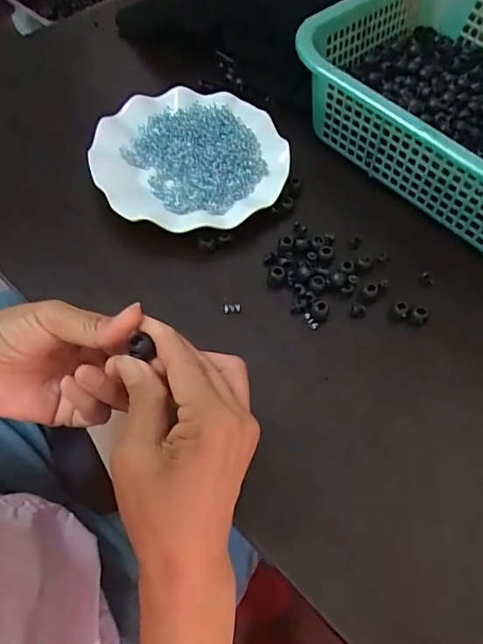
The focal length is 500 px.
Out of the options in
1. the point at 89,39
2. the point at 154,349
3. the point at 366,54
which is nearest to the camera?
the point at 154,349

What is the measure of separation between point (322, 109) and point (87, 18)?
0.328m

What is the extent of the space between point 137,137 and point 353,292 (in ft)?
0.844

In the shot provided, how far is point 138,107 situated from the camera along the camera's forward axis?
503 millimetres

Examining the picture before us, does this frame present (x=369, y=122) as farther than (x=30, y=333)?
Yes

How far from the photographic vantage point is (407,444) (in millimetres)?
377

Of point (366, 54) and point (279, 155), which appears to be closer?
point (279, 155)

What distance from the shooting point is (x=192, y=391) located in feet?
0.844

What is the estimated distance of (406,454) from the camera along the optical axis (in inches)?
14.70

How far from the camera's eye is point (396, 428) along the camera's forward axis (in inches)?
15.08

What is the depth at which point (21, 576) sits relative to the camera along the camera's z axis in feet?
1.063

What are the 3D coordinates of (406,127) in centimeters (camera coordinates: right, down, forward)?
(13.5, -15.9, 41.0)

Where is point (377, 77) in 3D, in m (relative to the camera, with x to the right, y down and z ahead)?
(0.142, -0.255, 0.525)

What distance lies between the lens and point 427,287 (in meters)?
0.443

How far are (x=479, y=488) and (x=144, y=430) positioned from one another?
252mm

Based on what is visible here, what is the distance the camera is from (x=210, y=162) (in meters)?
0.471

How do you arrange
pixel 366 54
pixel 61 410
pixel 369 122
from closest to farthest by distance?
pixel 61 410, pixel 369 122, pixel 366 54

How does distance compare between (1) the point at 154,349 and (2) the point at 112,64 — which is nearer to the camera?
(1) the point at 154,349

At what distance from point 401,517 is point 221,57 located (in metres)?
0.510

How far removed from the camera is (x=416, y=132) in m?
0.405

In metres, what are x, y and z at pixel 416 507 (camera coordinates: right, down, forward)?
(0.123, 0.131, 0.356)

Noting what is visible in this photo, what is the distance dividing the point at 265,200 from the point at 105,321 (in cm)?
21.9

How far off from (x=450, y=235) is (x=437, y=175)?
6.6cm
